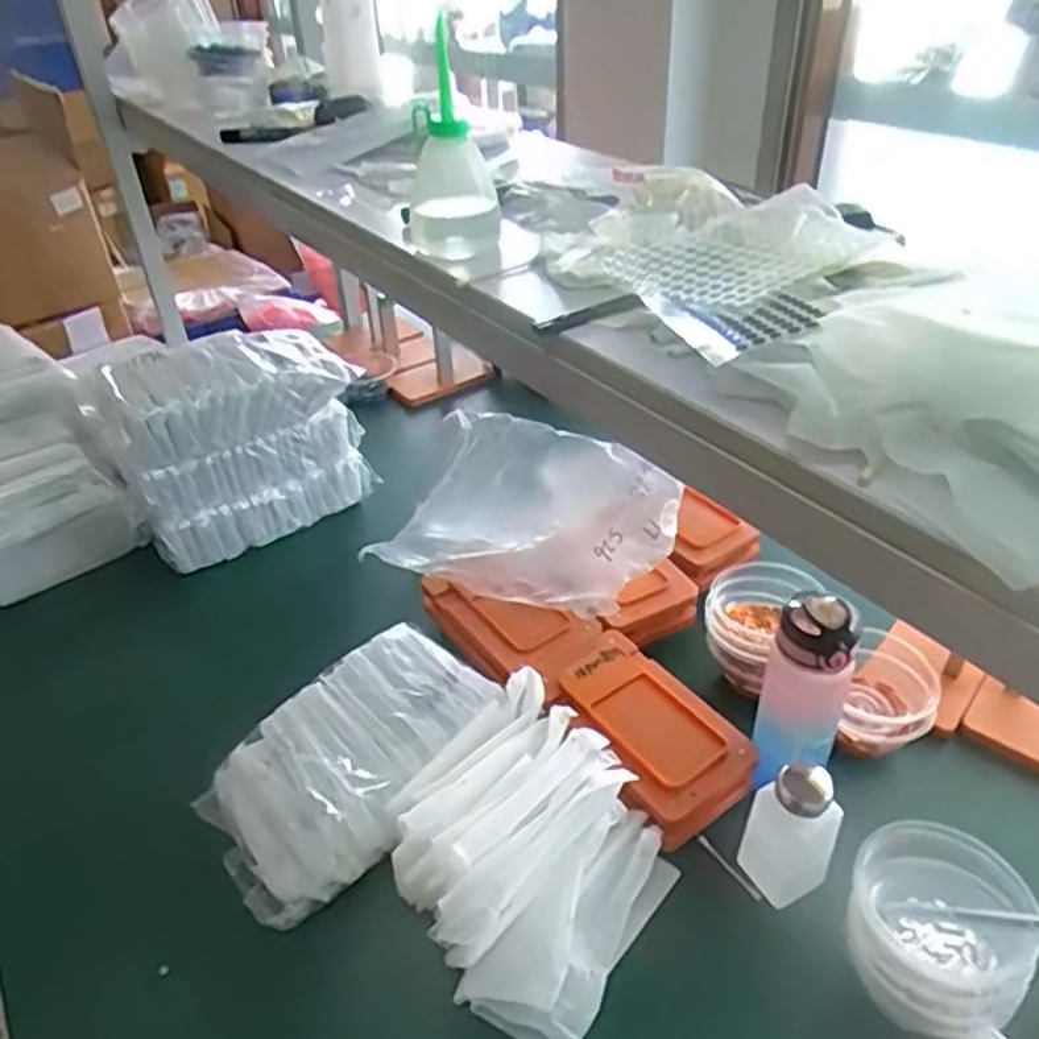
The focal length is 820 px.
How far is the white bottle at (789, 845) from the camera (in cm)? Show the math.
Opposite edges: (817, 765), (776, 909)
True size ≈ 11.9 cm
Apparent size = √((817 − 776)² + (909 − 765)²) = 150 px
Distance = focal length × true size ÷ apparent size = 820 × 11.9 ÷ 150 = 65.1 cm
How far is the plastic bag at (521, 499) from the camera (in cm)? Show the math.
Opposite edges: (360, 556), (681, 485)
True size ≈ 33.3 cm
Apparent size = √((681 − 360)² + (556 − 485)²) = 329 px
Distance = focal length × true size ÷ apparent size = 820 × 33.3 ÷ 329 = 83.0 cm
